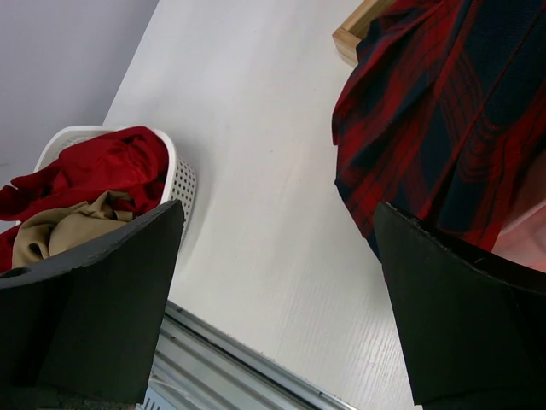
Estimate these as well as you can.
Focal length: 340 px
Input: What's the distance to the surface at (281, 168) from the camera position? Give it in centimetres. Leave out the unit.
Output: 50.8
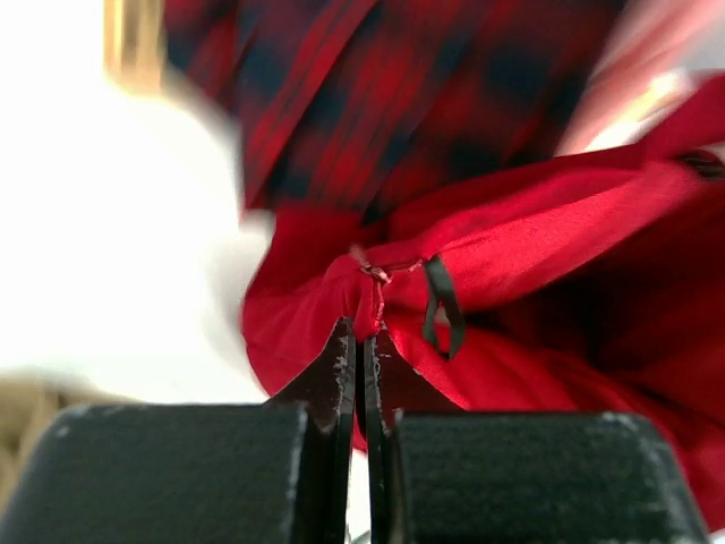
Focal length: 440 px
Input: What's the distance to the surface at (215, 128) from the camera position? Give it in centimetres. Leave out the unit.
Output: 42.6
